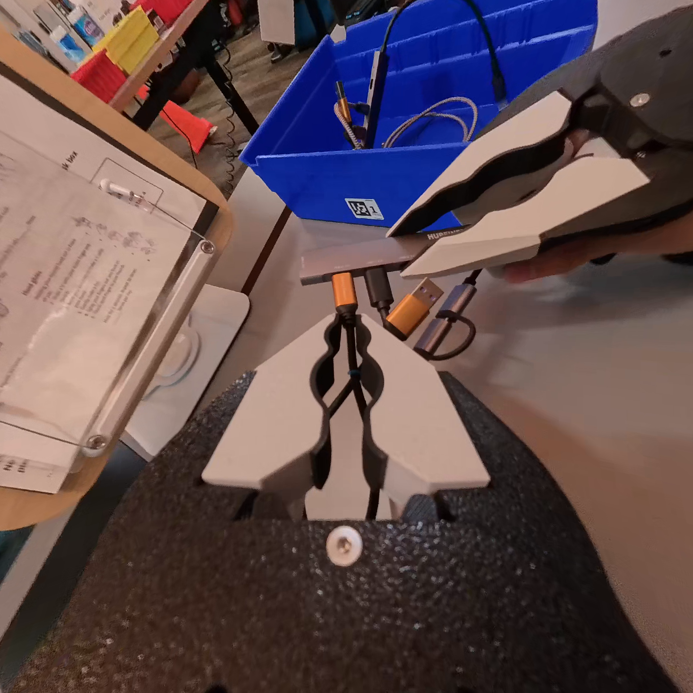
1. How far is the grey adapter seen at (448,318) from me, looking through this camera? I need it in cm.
approximately 15.1 cm
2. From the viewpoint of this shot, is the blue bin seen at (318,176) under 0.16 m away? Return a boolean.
false
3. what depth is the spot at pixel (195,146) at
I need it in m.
approximately 2.699 m
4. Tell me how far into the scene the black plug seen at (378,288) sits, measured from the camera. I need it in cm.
approximately 15.2 cm
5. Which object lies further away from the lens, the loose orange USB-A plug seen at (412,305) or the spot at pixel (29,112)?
the spot at pixel (29,112)
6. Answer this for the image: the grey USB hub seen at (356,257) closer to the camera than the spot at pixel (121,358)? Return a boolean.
true
